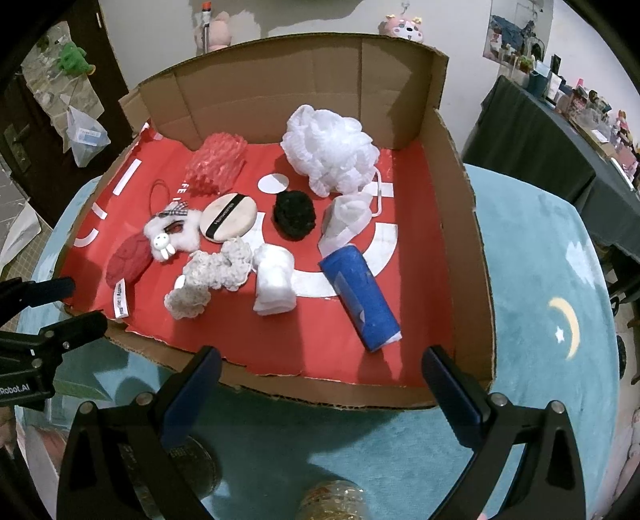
How far does the blue roll at (362, 296) lie from the point of view of this shot?
Answer:
The camera sees the blue roll at (362, 296) at a depth of 16.0 cm.
Find the distance between the spot at (469, 202) and the camera.
Answer:
The spot at (469, 202) has a depth from the camera of 12.0 cm.
Estimate the distance that separates the spot at (245, 420) and the blue roll at (362, 296).
Answer:
A string stretched from the spot at (245, 420) to the blue roll at (362, 296) would measure 11.8 cm.
Work out whether the spot at (507, 381) or the spot at (370, 134) is the more distant one.
Answer:
When the spot at (507, 381) and the spot at (370, 134) are compared by camera distance, the farther is the spot at (370, 134).
what is distance of the spot at (136, 274) to the camera
Answer:
The camera sees the spot at (136, 274) at a depth of 18.0 cm.
Range to the spot at (487, 149)?
Answer:
Looking through the camera, the spot at (487, 149) is about 77.2 cm away.
